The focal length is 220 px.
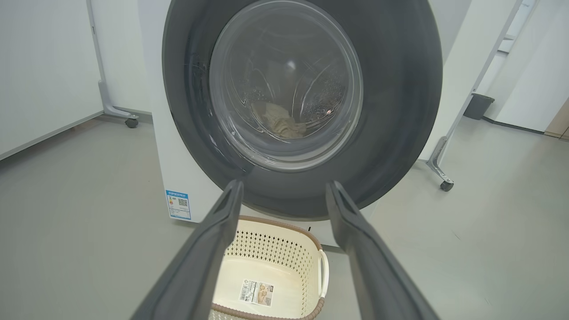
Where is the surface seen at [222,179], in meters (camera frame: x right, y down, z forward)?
(-0.145, 0.056, 0.507)

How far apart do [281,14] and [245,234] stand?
51.9 centimetres

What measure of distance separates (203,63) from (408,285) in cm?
47.5

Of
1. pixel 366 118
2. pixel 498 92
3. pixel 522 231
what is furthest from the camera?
pixel 498 92

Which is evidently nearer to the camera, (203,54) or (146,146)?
(203,54)

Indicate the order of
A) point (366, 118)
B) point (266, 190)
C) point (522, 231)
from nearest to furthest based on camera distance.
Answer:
point (366, 118), point (266, 190), point (522, 231)

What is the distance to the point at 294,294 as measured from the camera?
0.543m

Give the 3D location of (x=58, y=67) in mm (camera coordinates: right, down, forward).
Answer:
(-1021, -397, 921)

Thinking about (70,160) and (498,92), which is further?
(498,92)

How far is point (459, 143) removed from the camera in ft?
5.955

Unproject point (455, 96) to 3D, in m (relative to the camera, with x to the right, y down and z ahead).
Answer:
(0.848, -0.295, 1.053)

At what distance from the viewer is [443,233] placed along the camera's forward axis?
0.836 m

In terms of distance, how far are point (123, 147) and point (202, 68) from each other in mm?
883

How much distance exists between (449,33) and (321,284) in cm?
53.1

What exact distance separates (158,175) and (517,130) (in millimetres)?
4104

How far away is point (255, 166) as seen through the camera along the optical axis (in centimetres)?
50.8

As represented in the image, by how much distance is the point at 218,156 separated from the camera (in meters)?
0.505

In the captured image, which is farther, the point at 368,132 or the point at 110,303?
the point at 110,303

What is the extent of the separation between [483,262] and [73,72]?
75.35 inches

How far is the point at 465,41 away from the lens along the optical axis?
3.033 ft

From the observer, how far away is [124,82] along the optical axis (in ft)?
3.983

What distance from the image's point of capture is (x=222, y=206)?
0.092 m

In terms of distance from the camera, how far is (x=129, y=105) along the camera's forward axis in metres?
1.289
